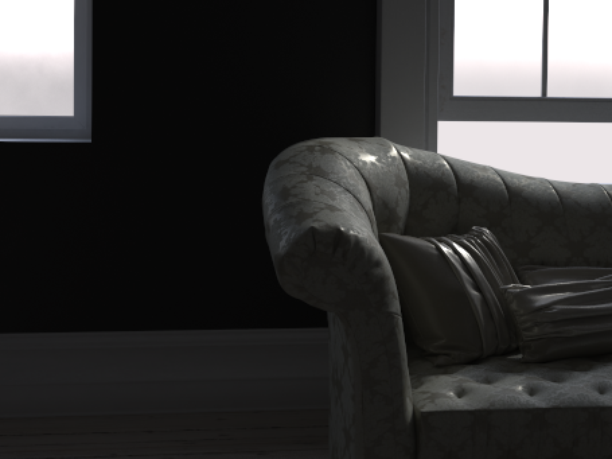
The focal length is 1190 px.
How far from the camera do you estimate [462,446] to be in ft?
10.9

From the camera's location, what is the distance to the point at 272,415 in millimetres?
4845

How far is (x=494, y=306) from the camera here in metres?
3.84

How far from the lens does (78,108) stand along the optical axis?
5027 millimetres

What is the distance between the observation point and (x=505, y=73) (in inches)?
192

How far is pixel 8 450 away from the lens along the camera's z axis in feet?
14.4

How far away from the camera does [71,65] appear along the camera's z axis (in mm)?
5047

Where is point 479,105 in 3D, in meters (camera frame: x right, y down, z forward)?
(0.71, -0.51, 4.84)

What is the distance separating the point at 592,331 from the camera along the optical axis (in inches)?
148

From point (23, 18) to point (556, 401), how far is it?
9.31 feet

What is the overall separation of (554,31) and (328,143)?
1.43 m

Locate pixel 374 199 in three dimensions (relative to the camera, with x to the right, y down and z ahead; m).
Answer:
(0.23, -0.10, 3.89)

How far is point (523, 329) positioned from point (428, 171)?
71 cm

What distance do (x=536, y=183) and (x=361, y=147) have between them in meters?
0.75

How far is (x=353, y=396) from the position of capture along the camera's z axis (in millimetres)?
3300

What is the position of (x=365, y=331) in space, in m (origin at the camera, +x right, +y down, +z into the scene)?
(0.16, 0.27, 3.25)
